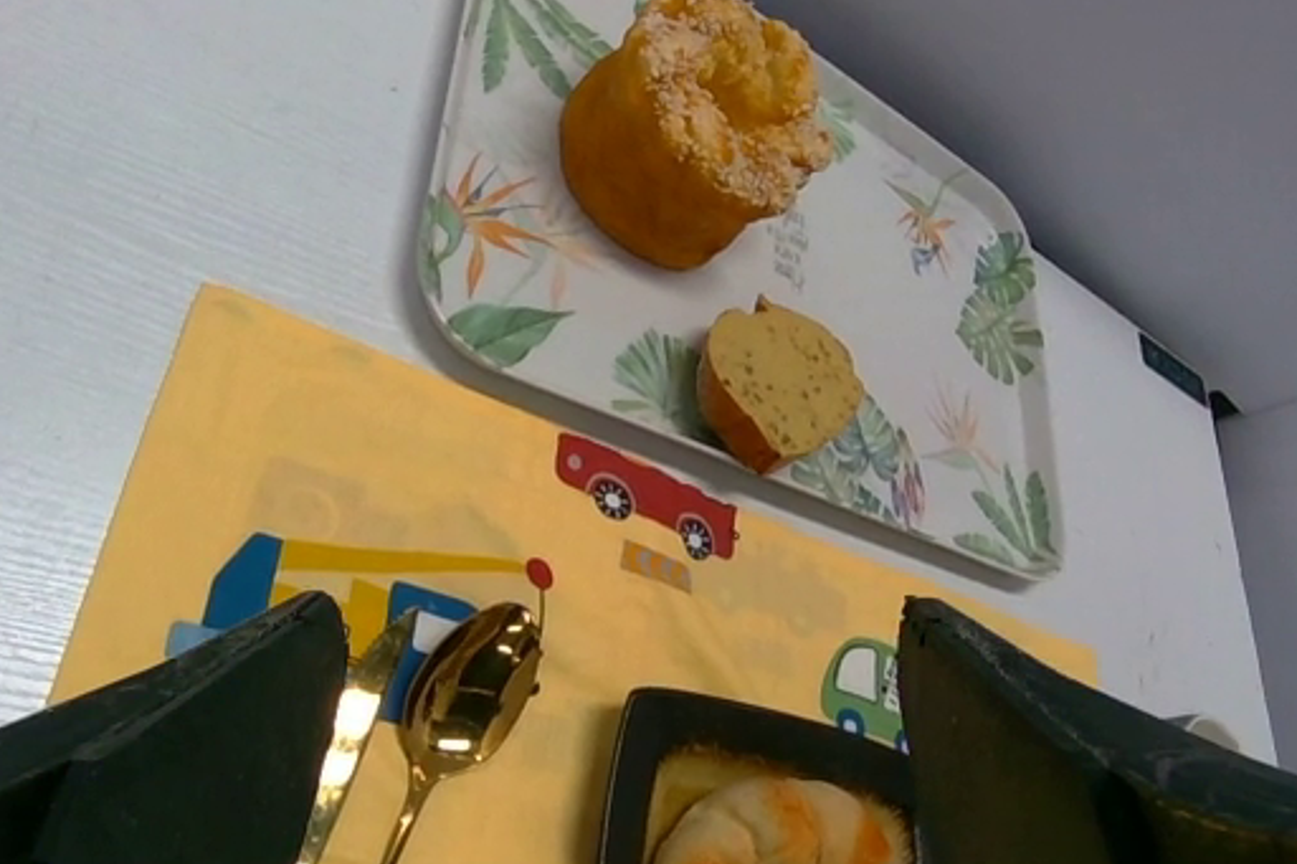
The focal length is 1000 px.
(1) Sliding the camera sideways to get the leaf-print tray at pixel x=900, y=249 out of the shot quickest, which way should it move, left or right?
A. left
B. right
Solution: A. left
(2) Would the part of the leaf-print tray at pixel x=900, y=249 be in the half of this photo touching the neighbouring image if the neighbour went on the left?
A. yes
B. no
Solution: B. no
